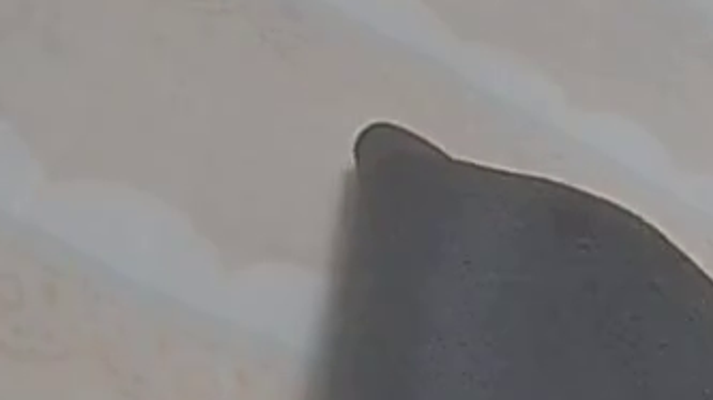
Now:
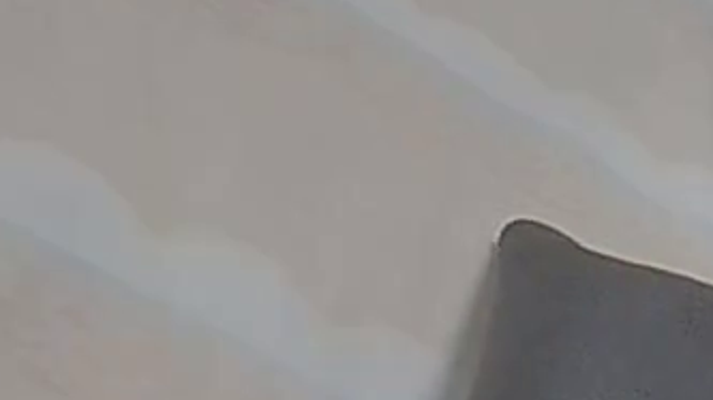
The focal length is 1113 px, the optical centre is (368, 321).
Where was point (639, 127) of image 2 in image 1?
out of view
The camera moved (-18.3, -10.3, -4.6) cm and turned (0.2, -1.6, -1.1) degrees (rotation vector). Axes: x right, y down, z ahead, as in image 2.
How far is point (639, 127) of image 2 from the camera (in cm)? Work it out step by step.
Match in image 1: out of view, so can't triangulate
Estimated depth ≈ 22.5 cm
